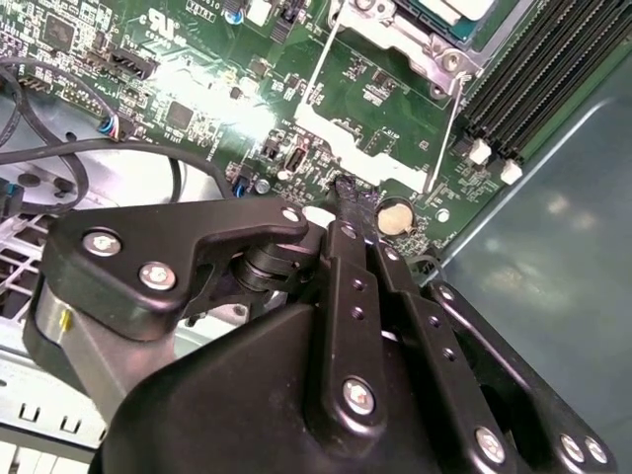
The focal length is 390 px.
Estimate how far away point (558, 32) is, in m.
0.167
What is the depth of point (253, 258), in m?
0.107
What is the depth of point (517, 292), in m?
0.174
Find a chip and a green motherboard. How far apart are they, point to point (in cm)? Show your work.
Chip: pixel (179, 118), depth ~ 19.0 cm
Green motherboard: pixel (215, 89), depth ~ 18.2 cm
Offset in the image plane ~ 2.3 cm
Depth offset = 19.0 - 18.2 = 0.8 cm
Total distance = sqrt(offset in the image plane**2 + depth offset**2) = sqrt(2.3**2 + 0.8**2) = 2.4 cm
